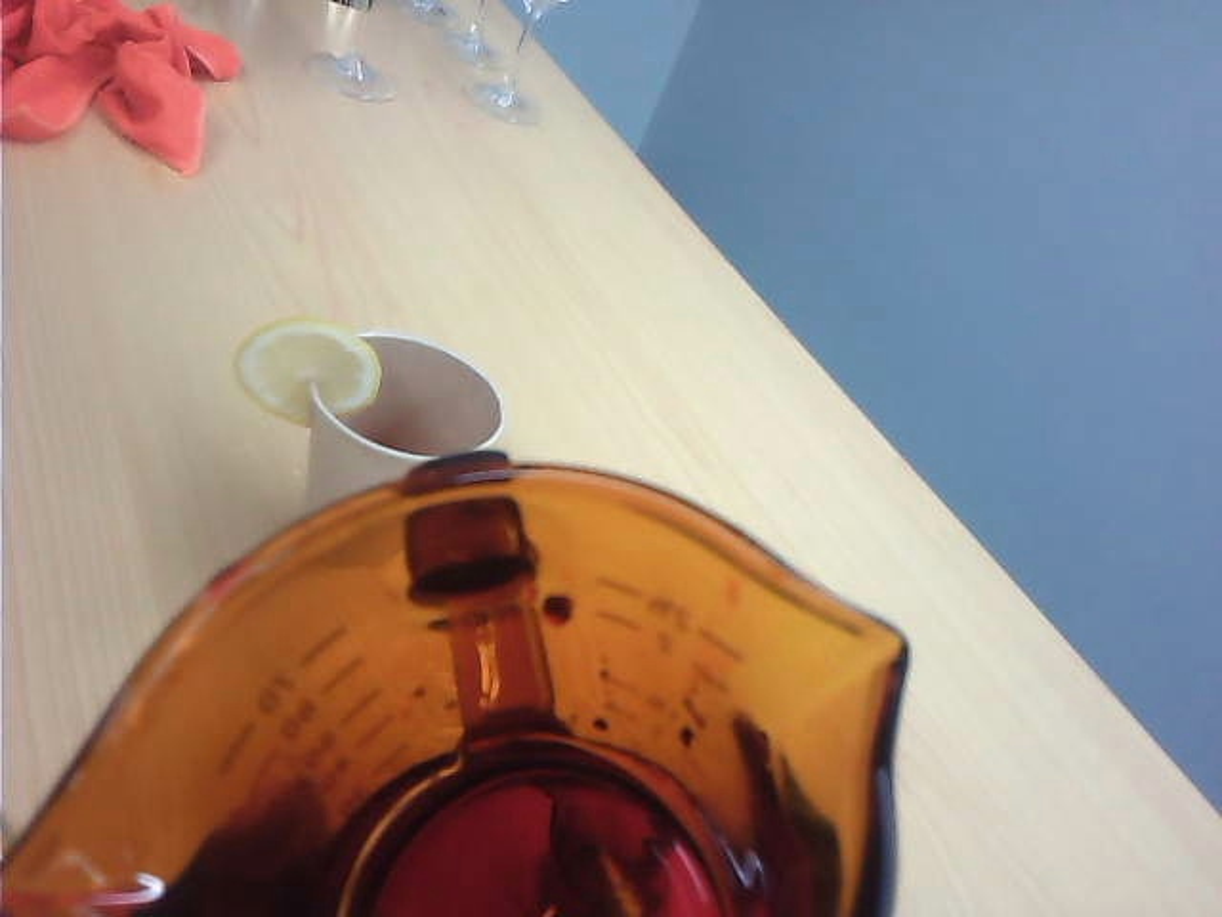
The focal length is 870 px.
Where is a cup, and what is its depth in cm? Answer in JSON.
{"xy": [434, 409], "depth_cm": 38.1}
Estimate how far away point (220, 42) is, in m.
0.643
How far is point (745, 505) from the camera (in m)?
0.535
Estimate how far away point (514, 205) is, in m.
0.690
